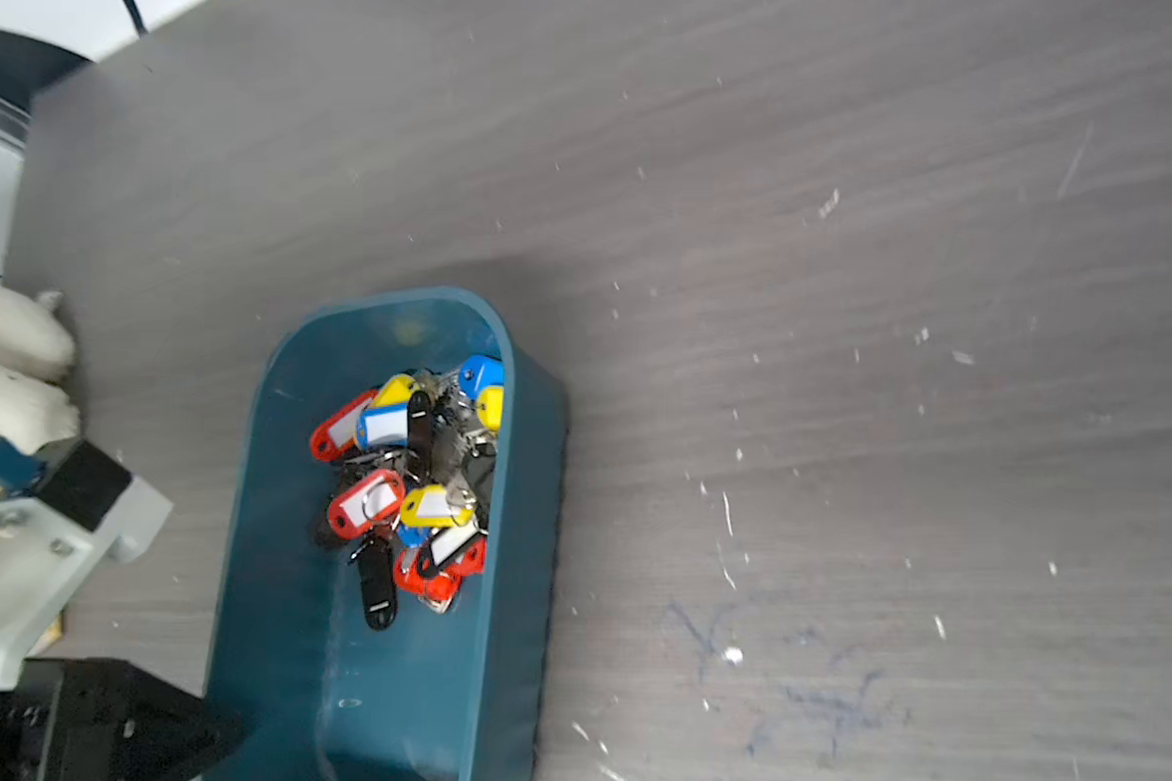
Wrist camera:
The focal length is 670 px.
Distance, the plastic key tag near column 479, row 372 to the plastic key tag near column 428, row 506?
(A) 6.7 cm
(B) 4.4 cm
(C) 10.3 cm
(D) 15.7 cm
(A)
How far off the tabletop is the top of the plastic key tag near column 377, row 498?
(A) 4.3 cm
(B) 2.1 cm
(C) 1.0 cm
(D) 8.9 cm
(A)
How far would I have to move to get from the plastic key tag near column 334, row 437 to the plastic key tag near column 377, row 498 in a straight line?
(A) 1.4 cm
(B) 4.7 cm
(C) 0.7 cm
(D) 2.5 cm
(B)
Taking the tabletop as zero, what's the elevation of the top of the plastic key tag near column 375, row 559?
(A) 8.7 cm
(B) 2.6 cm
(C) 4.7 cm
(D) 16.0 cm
(B)
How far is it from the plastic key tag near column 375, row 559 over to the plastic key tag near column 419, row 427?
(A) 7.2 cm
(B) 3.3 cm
(A)
